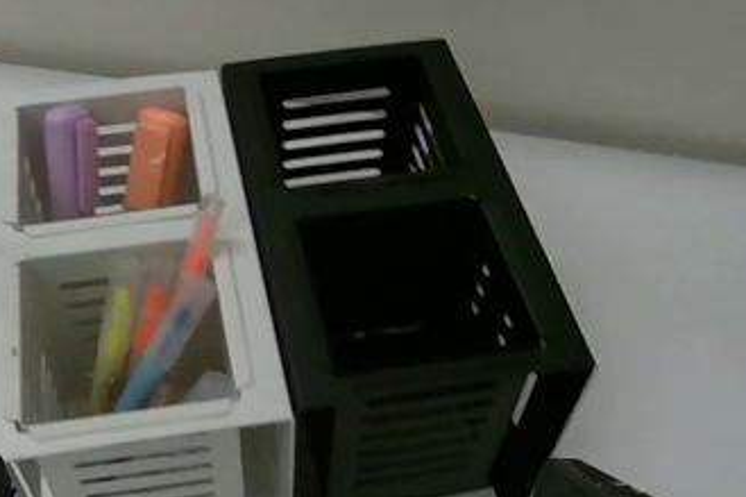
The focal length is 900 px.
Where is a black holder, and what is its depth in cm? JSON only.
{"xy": [422, 436], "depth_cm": 34.8}
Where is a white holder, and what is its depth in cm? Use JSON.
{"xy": [139, 482], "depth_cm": 34.2}
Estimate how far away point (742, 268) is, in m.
0.496
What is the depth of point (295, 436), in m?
0.314
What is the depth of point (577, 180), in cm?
53.9
